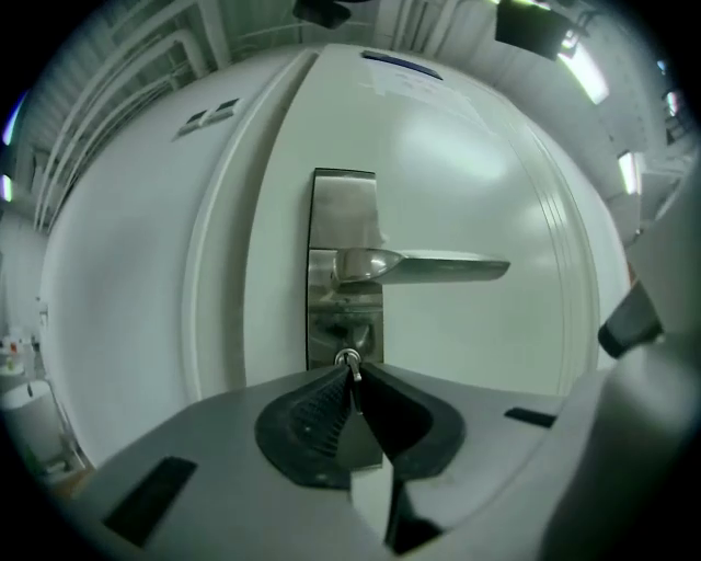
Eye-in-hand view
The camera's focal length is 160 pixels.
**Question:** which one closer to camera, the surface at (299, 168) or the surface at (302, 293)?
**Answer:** The surface at (302, 293).

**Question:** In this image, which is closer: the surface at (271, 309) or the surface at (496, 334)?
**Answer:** The surface at (271, 309).

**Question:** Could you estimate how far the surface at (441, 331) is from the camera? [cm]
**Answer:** Roughly 16.7 cm.

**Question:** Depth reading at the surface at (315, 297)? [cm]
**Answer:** Roughly 14.4 cm.

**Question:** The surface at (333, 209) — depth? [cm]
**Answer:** Roughly 15.7 cm.

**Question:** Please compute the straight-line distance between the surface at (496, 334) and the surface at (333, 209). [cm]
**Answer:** Roughly 25.7 cm.

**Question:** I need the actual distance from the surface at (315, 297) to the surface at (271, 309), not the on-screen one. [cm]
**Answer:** Roughly 4.9 cm.

